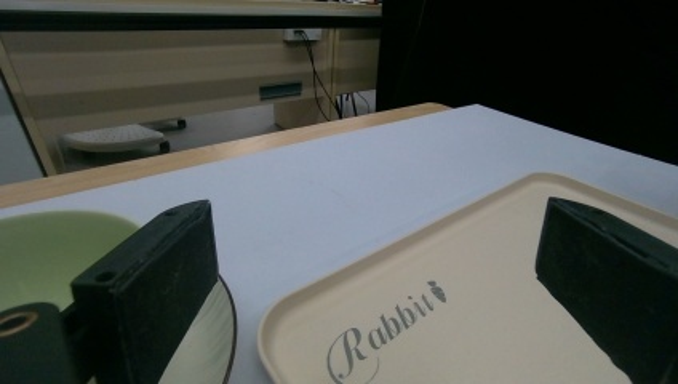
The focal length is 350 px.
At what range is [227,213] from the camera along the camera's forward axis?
309 mm

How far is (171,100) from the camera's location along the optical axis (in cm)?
126.4

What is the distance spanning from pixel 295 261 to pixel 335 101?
5.071 feet

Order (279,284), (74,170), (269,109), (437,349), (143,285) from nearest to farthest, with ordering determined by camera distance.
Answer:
(143,285) → (437,349) → (279,284) → (74,170) → (269,109)

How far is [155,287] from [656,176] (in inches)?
22.32

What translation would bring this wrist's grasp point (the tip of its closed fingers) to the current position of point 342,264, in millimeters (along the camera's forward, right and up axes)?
(148, -7, -47)

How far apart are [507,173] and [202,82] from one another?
47.36 inches

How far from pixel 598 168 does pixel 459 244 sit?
0.953 ft

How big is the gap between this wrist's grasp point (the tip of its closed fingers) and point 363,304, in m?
0.131

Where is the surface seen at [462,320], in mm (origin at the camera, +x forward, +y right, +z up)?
(220, 79, -82)

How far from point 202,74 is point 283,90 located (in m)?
0.355

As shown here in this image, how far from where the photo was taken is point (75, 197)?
12.33 inches

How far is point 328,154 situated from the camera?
430 millimetres

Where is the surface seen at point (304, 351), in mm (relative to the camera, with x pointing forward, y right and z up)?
(195, -20, -89)

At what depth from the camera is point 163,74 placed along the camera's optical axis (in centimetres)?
120.7

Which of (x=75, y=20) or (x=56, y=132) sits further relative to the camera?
(x=56, y=132)

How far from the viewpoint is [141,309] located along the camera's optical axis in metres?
0.062

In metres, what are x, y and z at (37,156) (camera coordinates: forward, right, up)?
(1.085, -0.951, 0.115)

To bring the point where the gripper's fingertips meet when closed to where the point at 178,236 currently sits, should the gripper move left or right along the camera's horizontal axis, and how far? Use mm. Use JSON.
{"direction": "left", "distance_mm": 44}

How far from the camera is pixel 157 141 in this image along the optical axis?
1.672 meters

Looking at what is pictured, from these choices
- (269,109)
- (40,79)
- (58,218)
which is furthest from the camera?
(269,109)

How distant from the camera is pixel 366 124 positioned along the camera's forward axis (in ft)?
1.960

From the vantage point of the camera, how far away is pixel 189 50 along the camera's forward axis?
1.219 m

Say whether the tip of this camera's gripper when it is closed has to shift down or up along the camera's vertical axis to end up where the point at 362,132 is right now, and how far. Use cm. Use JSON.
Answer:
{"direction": "up", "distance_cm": 9.4}

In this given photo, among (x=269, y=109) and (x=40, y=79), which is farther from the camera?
(x=269, y=109)

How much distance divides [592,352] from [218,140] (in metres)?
1.936

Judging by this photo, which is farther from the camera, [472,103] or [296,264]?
[472,103]
